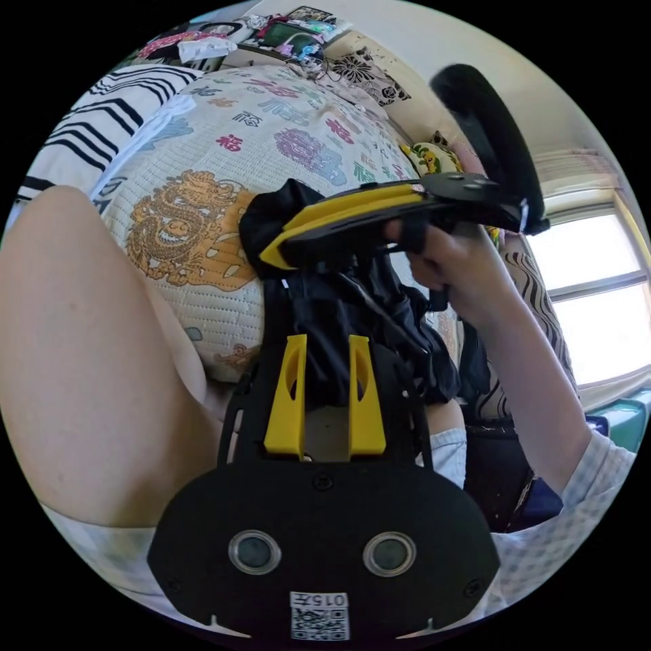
What's nearer the camera in this picture, the point at x=211, y=215 or the point at x=462, y=342? point at x=211, y=215
Taking 5.9 in as the threshold, is the point at x=277, y=368 beyond it from the camera? No.
Need depth of the point at x=380, y=429 from the camera. Report lengths in inches. 2.6
Quick one: depth of the point at x=442, y=319 in inches? 21.2
distance camera the point at x=191, y=214
Report lengths in inches. 5.8
